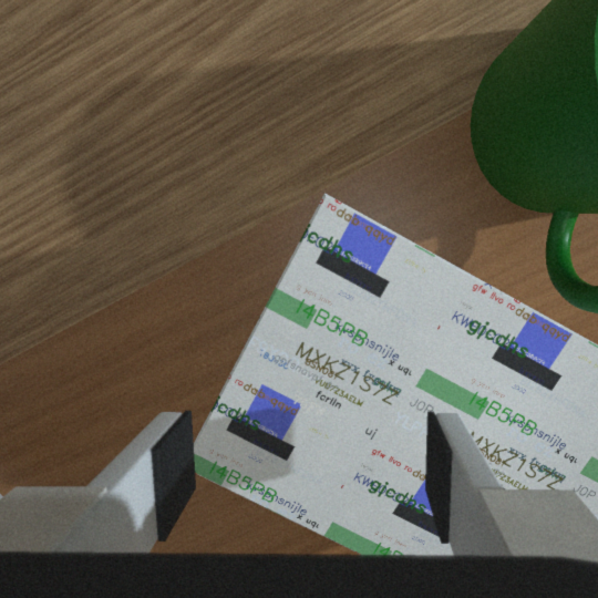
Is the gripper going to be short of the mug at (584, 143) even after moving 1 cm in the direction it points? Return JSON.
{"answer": true}
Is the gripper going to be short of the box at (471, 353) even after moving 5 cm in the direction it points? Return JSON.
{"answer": false}
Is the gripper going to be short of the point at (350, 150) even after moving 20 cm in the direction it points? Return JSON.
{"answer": false}
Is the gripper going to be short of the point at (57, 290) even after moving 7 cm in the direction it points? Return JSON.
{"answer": true}
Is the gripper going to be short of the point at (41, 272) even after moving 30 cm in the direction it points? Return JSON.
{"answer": false}
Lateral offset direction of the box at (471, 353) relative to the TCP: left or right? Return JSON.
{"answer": "right"}
